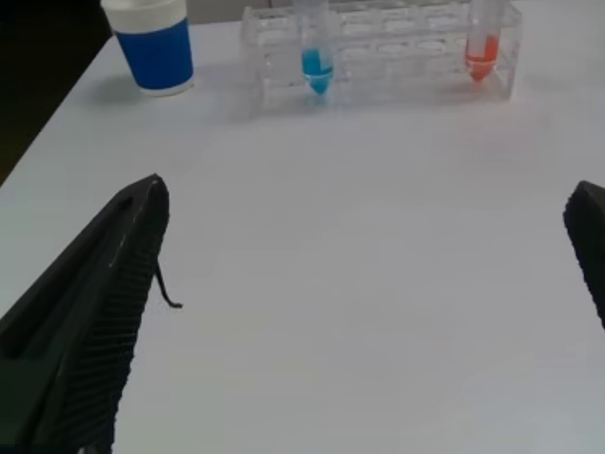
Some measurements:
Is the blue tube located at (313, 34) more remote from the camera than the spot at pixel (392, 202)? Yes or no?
yes
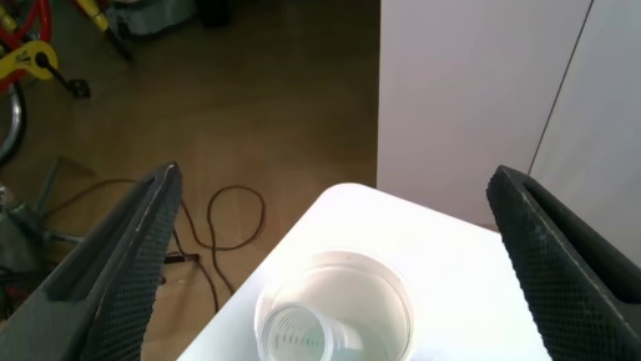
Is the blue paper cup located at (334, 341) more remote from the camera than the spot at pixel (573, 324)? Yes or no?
yes
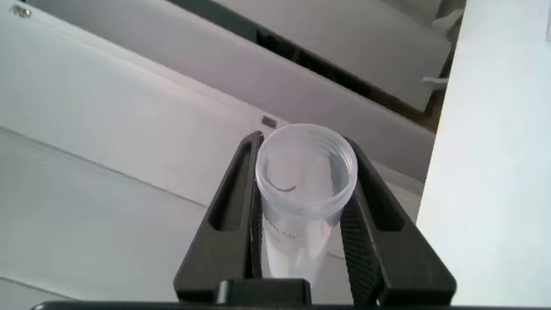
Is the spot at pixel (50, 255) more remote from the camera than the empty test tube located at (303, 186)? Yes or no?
yes
